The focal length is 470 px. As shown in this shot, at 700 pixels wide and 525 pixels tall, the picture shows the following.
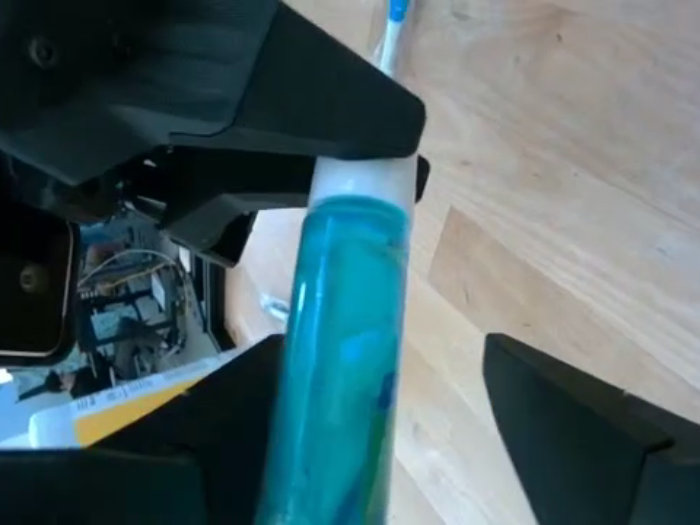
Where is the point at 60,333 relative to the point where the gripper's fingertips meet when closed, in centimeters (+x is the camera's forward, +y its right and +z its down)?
(2.3, -9.1, 0.0)

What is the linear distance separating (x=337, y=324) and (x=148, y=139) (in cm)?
5.6

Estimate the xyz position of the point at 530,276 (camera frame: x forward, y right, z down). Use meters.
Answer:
(0.205, 0.078, 0.006)

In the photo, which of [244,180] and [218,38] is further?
[244,180]

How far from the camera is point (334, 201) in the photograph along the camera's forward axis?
89 millimetres

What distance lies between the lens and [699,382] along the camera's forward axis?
15.8cm

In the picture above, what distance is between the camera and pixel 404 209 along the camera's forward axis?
92mm

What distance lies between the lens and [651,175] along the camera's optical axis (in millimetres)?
157

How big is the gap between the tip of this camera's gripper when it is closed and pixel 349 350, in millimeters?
32

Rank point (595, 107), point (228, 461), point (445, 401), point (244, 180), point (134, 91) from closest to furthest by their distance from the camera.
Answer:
point (228, 461), point (134, 91), point (244, 180), point (595, 107), point (445, 401)

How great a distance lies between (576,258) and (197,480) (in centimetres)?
16.9

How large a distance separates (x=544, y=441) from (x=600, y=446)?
1.5 centimetres

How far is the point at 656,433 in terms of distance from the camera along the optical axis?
62 mm

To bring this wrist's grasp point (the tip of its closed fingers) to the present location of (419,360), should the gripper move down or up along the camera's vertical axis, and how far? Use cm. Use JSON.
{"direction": "down", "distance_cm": 3.9}

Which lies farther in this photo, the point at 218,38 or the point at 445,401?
the point at 445,401

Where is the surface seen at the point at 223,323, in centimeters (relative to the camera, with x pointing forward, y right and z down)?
(60.5, -16.3, 7.8)

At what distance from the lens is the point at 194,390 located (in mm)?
76

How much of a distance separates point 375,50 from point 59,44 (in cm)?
19.7

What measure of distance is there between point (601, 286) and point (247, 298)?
396 millimetres

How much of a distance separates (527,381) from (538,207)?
125 millimetres

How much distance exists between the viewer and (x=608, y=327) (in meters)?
0.18

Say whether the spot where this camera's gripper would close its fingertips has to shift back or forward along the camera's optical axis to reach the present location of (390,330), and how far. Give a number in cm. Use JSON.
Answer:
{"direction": "back", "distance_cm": 2.7}

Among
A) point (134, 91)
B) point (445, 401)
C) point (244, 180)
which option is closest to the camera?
point (134, 91)

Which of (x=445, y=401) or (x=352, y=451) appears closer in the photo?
(x=352, y=451)

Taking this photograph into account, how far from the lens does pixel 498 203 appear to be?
0.21 metres

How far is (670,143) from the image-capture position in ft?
0.49

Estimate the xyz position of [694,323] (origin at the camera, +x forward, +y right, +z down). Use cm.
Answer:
(15.5, 11.3, 2.0)
